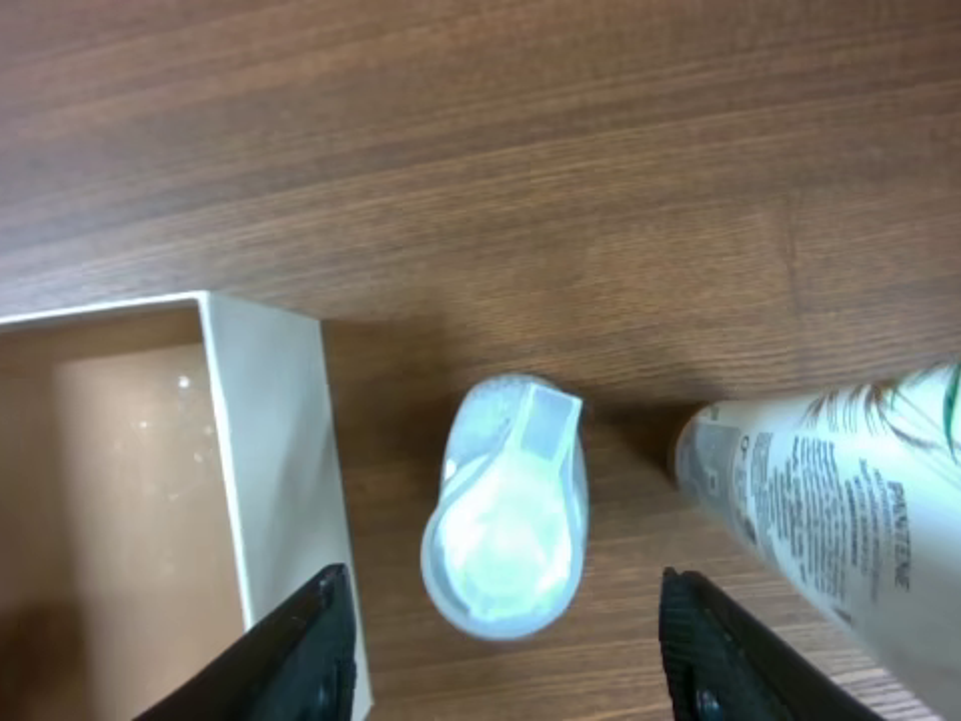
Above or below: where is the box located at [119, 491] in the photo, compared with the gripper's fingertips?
Above.
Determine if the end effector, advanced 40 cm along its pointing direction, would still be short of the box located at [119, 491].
No.
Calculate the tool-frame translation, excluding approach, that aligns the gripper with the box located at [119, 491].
19.6 cm left, then 11.6 cm down.
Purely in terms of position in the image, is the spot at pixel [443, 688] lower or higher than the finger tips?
Lower.
